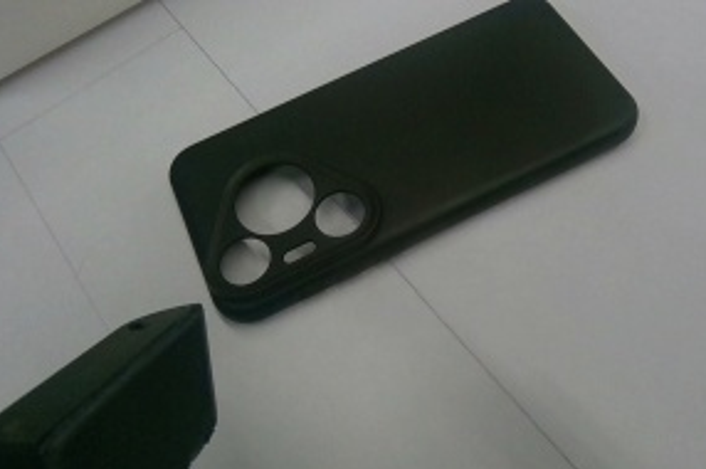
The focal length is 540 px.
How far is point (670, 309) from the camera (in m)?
0.17
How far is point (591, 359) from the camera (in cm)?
17.0
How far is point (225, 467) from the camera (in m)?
0.17
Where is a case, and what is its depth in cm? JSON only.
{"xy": [398, 149], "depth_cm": 19.5}
